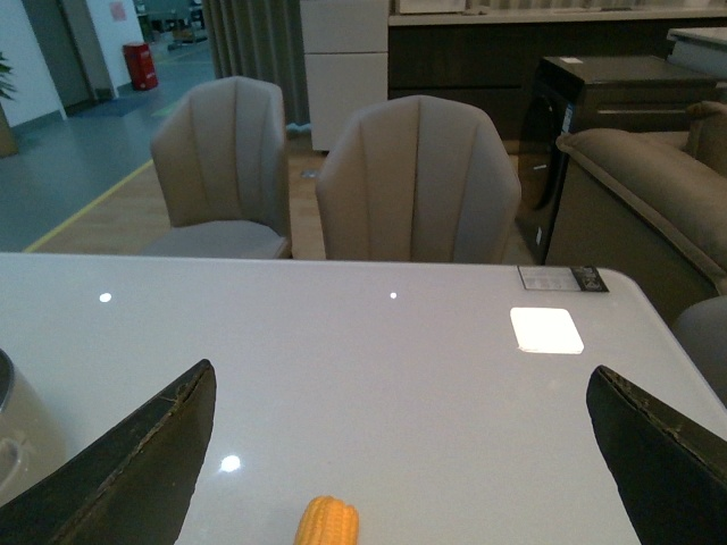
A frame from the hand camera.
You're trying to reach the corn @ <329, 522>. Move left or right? left
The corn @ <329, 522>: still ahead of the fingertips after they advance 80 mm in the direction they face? yep
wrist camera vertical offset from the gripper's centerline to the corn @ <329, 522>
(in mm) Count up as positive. -284
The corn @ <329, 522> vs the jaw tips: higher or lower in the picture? lower
